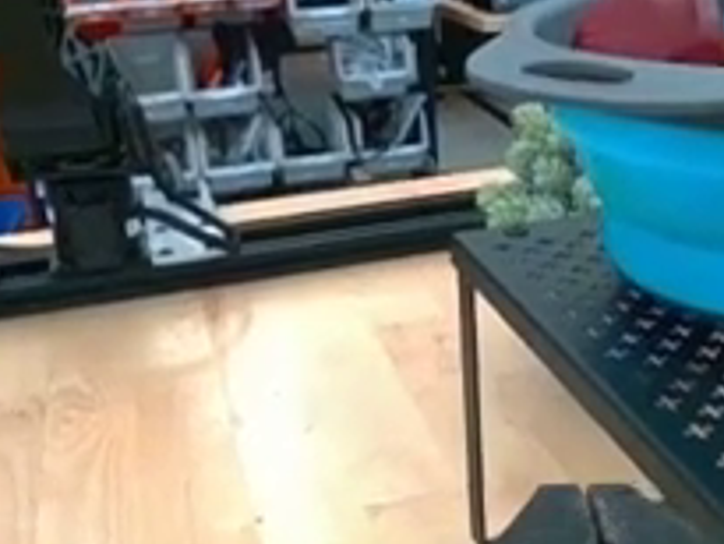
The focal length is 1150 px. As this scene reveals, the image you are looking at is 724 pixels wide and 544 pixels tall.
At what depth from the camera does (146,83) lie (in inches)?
94.18

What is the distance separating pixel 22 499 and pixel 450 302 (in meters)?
0.29

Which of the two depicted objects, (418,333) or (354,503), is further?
(418,333)

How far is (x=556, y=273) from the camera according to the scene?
372 millimetres

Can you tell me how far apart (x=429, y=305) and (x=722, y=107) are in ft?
1.59

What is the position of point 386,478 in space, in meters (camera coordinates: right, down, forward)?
(0.012, 0.095, 0.524)

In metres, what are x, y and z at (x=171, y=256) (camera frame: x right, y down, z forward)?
(-0.126, -0.010, 0.786)

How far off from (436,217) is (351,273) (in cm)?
8.8

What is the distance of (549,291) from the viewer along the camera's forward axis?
14.16 inches

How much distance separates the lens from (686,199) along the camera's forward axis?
283 millimetres

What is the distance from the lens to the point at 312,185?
2462 millimetres

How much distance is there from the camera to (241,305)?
0.75 m

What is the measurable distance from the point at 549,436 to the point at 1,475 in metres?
0.27

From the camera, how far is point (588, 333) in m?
0.33

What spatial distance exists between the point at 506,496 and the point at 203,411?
0.18m

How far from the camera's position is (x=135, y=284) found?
770 millimetres

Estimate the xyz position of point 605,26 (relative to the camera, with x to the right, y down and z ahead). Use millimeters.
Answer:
(73, -73, 339)

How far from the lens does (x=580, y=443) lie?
0.54m

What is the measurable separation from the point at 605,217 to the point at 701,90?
9.6 cm
